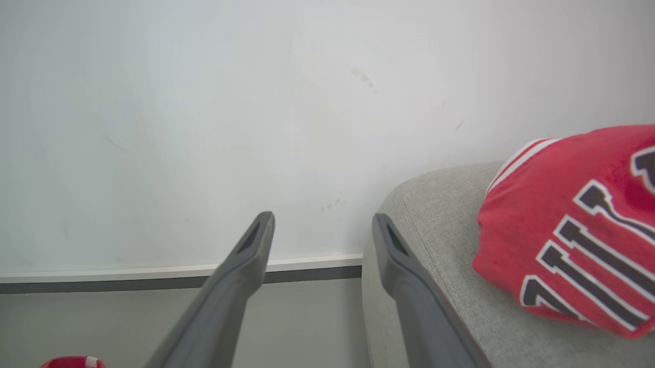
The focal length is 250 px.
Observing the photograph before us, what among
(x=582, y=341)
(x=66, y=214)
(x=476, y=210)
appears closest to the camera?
(x=582, y=341)

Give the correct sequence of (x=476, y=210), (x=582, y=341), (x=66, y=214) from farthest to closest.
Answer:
(x=66, y=214) > (x=476, y=210) > (x=582, y=341)

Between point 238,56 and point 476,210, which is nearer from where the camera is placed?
point 476,210

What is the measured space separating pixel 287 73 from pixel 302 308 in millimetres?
452

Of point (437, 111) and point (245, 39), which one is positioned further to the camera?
point (437, 111)

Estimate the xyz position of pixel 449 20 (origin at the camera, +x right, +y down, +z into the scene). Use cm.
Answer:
(16.8, -25.1, 32.9)

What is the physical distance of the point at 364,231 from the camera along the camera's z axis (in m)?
0.527

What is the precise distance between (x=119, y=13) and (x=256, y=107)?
0.209 meters

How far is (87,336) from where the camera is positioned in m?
0.493

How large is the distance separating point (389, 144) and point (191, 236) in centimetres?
43.8

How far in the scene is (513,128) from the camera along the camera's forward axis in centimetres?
41.2

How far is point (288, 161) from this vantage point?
0.435 metres

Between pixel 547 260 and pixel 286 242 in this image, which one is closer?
pixel 547 260

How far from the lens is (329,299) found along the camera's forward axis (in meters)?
0.549

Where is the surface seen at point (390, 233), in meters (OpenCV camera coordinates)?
(0.025, 0.012, 0.097)

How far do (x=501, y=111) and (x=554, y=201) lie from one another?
35.5cm

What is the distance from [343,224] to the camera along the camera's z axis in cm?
51.5

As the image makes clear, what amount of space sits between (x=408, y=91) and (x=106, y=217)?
0.611m

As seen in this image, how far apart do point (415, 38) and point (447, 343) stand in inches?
15.71

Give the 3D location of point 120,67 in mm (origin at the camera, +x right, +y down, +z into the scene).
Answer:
(-298, -197, 348)

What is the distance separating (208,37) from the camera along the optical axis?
1.094 ft

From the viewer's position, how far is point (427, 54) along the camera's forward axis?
1.154 feet

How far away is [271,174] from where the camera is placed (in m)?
0.447
